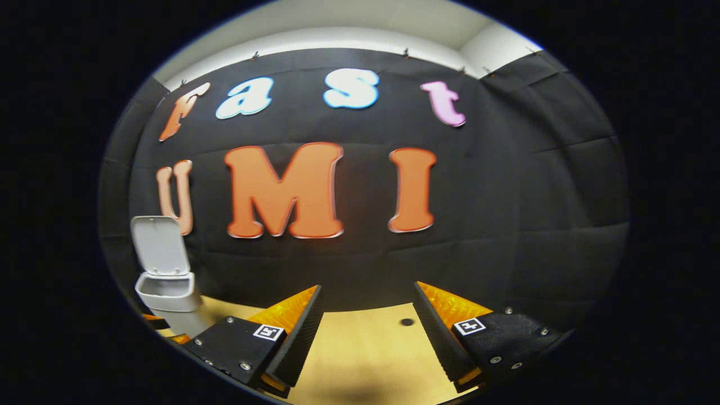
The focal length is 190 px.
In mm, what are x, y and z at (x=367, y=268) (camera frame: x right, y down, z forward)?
(38, 167, 548)

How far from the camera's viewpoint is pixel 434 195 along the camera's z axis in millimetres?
549

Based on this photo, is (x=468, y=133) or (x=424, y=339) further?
(x=468, y=133)

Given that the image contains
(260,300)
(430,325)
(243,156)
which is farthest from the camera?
(260,300)

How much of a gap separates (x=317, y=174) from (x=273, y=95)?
1.074 ft

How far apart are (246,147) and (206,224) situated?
28.6 cm

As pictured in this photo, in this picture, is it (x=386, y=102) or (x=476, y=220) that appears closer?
(x=386, y=102)

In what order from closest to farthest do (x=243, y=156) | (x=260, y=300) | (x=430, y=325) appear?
(x=430, y=325) < (x=243, y=156) < (x=260, y=300)

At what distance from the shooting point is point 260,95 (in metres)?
0.385

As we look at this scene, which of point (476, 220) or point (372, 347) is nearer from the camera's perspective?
point (372, 347)

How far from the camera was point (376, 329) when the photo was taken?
1.689 ft

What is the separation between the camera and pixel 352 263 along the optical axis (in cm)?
53.4

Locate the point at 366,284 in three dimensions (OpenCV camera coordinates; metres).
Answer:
(0.036, 0.232, 0.560)

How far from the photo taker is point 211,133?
0.377 m

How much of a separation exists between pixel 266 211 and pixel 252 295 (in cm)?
32.6

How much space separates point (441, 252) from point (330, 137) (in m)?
0.551

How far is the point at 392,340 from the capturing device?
455 millimetres

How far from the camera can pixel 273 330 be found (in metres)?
0.068

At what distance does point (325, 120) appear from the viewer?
1.452 ft

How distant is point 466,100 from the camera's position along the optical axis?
506 mm

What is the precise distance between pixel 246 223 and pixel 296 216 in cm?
14.8

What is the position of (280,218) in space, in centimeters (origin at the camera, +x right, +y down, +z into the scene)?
(-19.9, -0.5, 46.5)

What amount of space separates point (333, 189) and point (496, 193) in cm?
62.7
